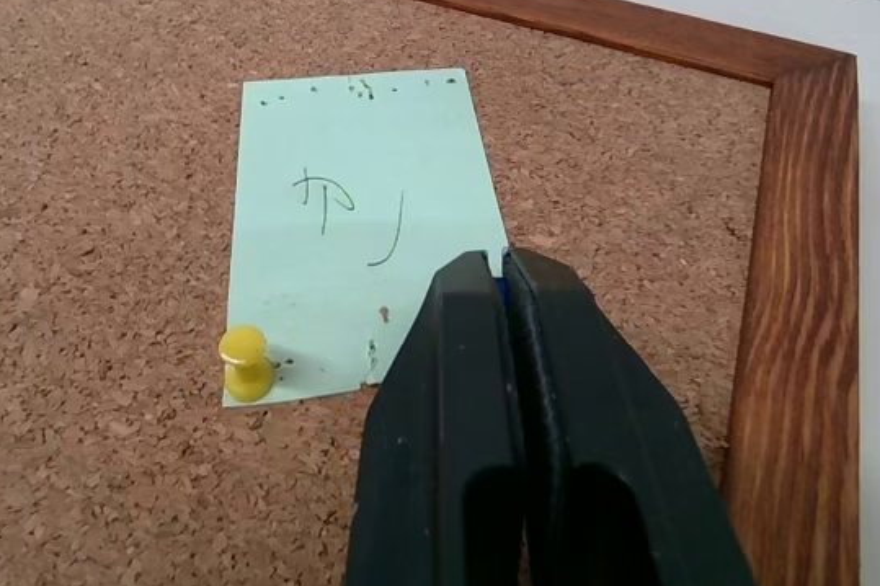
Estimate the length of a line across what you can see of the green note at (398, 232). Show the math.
True span ≈ 5.1 cm
Edge pixels: (232, 244), (503, 225)
Span in pixels = √((503 - 232)² + (244 - 225)²) = 272 px
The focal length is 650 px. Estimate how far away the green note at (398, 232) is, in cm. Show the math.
Depth = focal length × true span / span in pixels = 650 × 5.1 / 272 = 12.2 cm
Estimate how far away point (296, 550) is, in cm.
8.8
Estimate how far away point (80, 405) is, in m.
0.100
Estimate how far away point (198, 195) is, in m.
0.126
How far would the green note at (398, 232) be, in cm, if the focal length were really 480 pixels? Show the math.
Depth = focal length × true span / span in pixels = 480 × 5.1 / 272 = 9.0 cm
